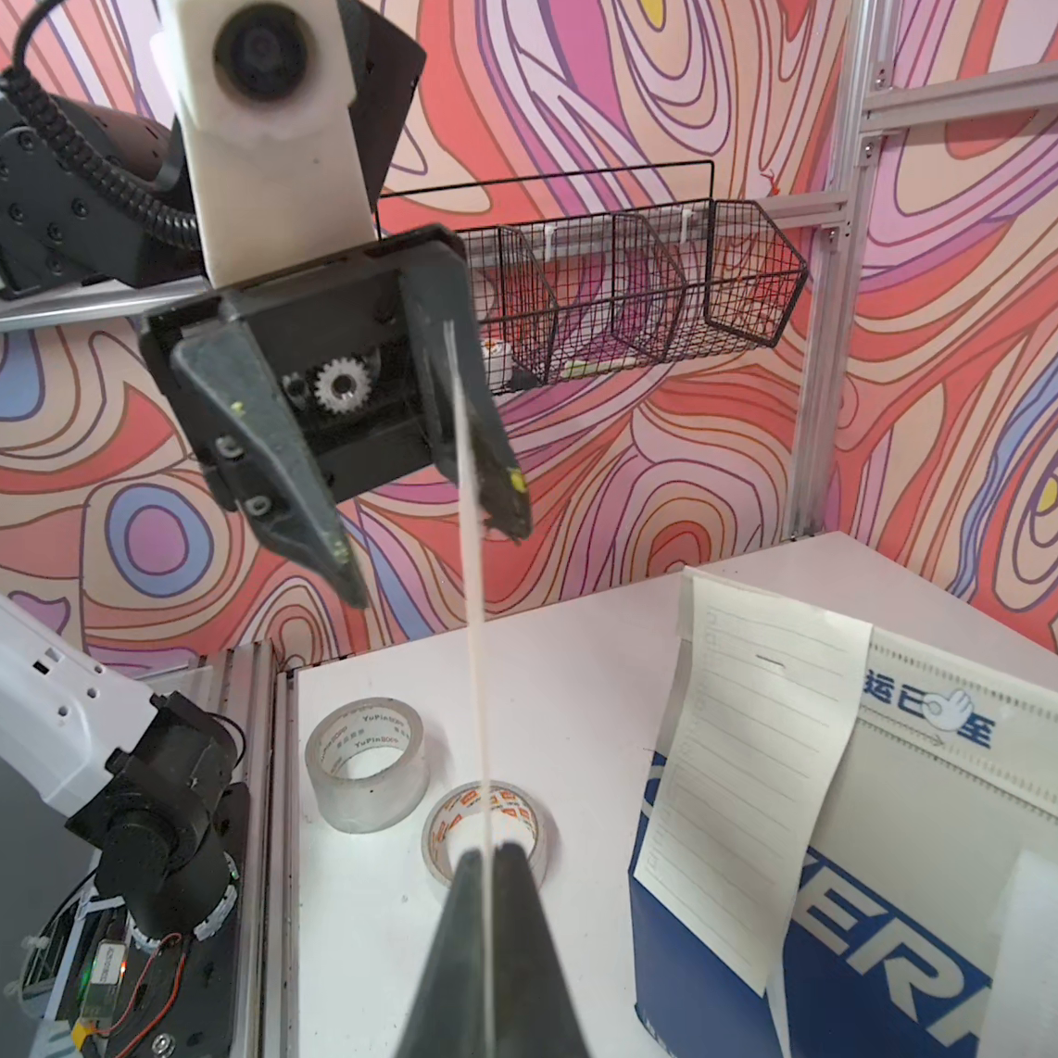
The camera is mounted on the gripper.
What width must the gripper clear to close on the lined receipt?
2.8 inches.
